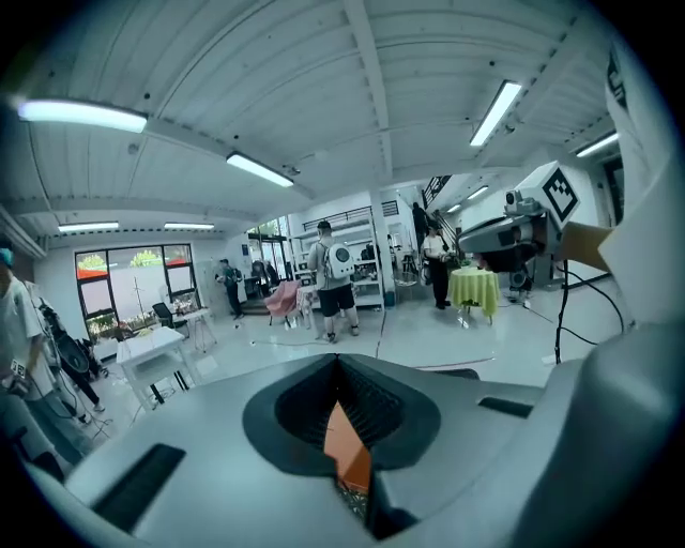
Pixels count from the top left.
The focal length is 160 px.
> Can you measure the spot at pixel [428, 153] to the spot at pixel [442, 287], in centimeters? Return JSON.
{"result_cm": 253.8}
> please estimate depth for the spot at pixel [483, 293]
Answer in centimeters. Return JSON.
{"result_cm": 154.6}
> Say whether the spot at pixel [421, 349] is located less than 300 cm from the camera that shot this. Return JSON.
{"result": true}
